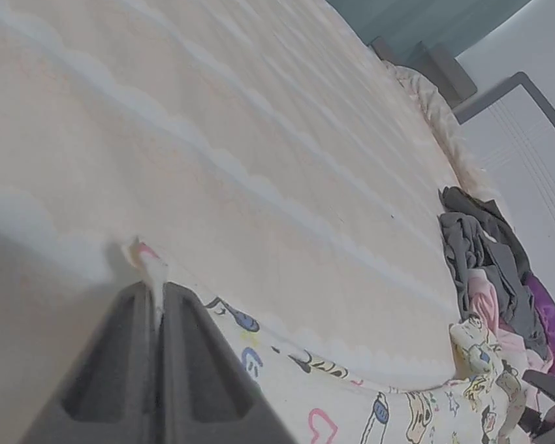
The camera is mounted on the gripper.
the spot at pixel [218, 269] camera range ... 14.0 cm.
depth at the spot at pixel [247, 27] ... 28.0 cm.
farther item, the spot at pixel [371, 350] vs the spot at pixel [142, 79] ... The spot at pixel [371, 350].
